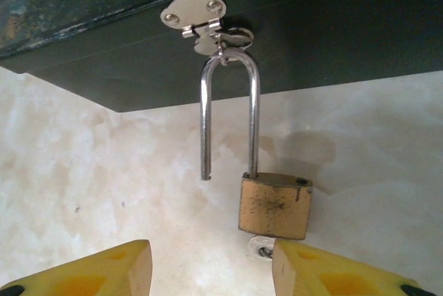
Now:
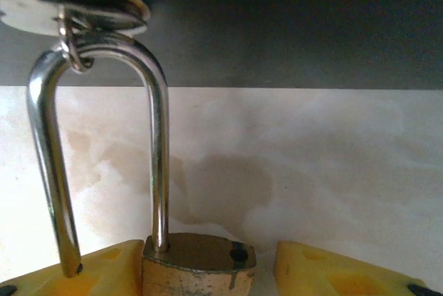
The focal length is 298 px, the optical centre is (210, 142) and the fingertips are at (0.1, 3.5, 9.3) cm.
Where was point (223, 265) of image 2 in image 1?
[292, 183]
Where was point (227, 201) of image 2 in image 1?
[303, 161]
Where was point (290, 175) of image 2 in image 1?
[347, 139]
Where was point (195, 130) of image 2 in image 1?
[281, 118]
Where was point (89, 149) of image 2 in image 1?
[214, 138]
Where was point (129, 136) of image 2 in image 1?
[237, 127]
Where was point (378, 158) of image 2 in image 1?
[415, 122]
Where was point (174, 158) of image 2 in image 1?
[267, 137]
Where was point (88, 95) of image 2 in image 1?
[214, 105]
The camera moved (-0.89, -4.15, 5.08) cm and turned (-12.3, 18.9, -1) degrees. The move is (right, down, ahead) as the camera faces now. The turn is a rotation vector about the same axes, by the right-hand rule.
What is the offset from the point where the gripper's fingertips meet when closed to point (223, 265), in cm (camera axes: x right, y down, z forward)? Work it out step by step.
In image 1: (292, 183)
Lens distortion: small
Corrected for the turn = (292, 183) rotated by (12.3, -18.9, 1) degrees = (191, 118)
Parallax in y = 118 − 265 = -147 px
Pixels from centre = 118 − 142 = -24 px
Depth = (focal length × move down − pixels from centre × move ahead) / parallax = (298 × (-4.15) − (-24) × 5.08) / (-147) = (-1236.7 − (-121.92)) / (-147) = -1114.78 / (-147) = 7.6 cm
Right of the camera = (x − centre x) × depth / focal length = (223 − 210) × 7.6 / 298 = 0.3 cm
Down from the camera = (y − centre y) × depth / focal length = (265 − 142) × 7.6 / 298 = 3.1 cm
From the fingertips = (right, down, depth) − fingertips = (0.3, 3.1, 7.6) − (0.1, 3.5, 9.3) = (0.2, -0.4, -1.7) cm
Would the fingertips close on that exact spot? maybe
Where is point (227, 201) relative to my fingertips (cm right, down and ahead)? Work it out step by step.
In image 1: (303, 161)
Lens distortion: small
Corrected for the turn = (303, 161) rotated by (12.3, -18.9, 1) degrees = (202, 97)
Parallax in y = 97 − 201 = -104 px
Pixels from centre = 97 − 142 = -45 px
Depth = (focal length × move down − pixels from centre × move ahead) / parallax = (298 × (-4.15) − (-45) × 5.08) / (-104) = (-1236.7 − (-228.6)) / (-104) = -1008.1 / (-104) = 9.7 cm
Right of the camera = (x − centre x) × depth / focal length = (227 − 210) × 9.7 / 298 = 0.6 cm
Down from the camera = (y − centre y) × depth / focal length = (201 − 142) × 9.7 / 298 = 1.9 cm
From the fingertips = (right, down, depth) − fingertips = (0.6, 1.9, 9.7) − (0.1, 3.5, 9.3) = (0.5, -1.6, 0.4) cm
Would the fingertips close on that exact spot? maybe
